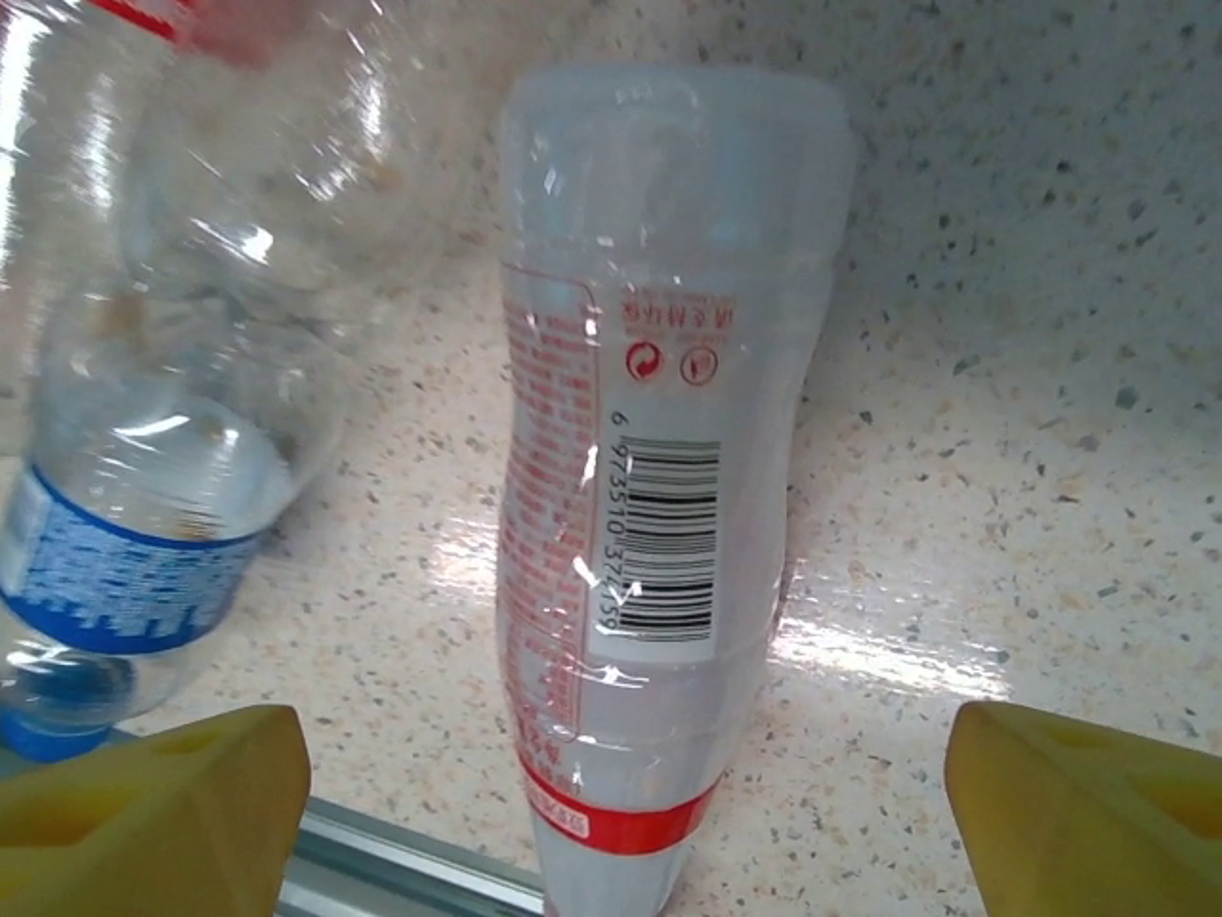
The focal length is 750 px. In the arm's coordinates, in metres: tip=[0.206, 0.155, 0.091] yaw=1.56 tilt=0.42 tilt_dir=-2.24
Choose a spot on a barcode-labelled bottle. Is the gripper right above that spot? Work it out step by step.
Barcode-labelled bottle: at (640, 497)
Going straight down, the gripper lands at: (691, 635)
Offset right in the picture ≈ -0.007 m
Offset up in the picture ≈ 0.024 m
Picture right, in the arm's axes = (cos(yaw), sin(yaw)) = (cos(1.56), sin(1.56)) = (0.011, 1.000)
Picture up, in the arm's axes = (-sin(yaw), cos(yaw)) = (-1.000, 0.011)
Move = offset right × picture right + offset up × picture up = -0.007 × (0.011, 1.000) + 0.024 × (-1.000, 0.011) = (-0.024, -0.007) m
Target = tip + move = (0.206, 0.155) + (-0.024, -0.007) = (0.182, 0.148) m
Distance to move = √((-0.024)² + (-0.007)²) = 0.025 m
Lined up (within 0.02 m)? 0.025 ≥ 0.02, so no
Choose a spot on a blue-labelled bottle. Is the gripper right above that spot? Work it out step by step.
Blue-labelled bottle: at (134, 516)
Going straight down, the gripper lands at: (691, 635)
Offset right in the picture ≈ -0.124 m
Offset up in the picture ≈ 0.011 m
Picture right, in the arm's axes = (cos(yaw), sin(yaw)) = (cos(1.56), sin(1.56)) = (0.011, 1.000)
Picture up, in the arm's axes = (-sin(yaw), cos(yaw)) = (-1.000, 0.011)
Move = offset right × picture right + offset up × picture up = -0.124 × (0.011, 1.000) + 0.011 × (-1.000, 0.011) = (-0.012, -0.124) m
Target = tip + move = (0.206, 0.155) + (-0.012, -0.124) = (0.194, 0.031) m
Distance to move = √((-0.012)² + (-0.124)²) = 0.125 m
Lined up (within 0.02 m)? 0.125 ≥ 0.02, so no
